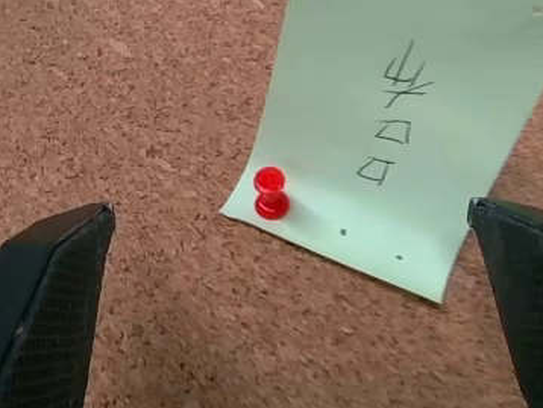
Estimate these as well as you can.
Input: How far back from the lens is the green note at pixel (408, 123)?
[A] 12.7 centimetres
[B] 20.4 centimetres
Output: [A]
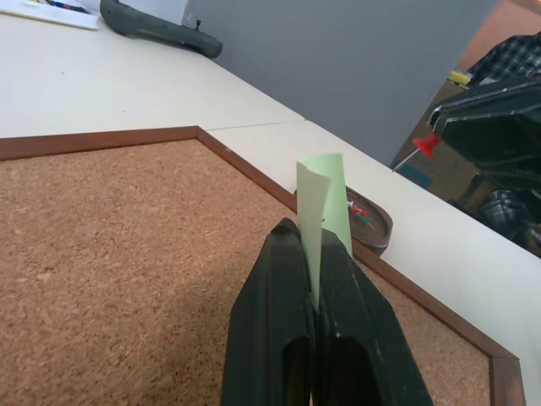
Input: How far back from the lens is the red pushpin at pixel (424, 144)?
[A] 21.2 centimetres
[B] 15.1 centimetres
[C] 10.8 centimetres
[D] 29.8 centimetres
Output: [C]
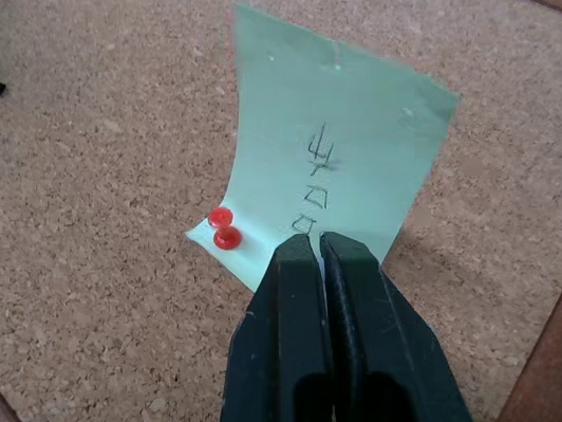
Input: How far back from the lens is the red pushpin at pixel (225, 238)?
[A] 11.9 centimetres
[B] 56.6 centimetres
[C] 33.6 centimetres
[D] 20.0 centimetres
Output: [A]
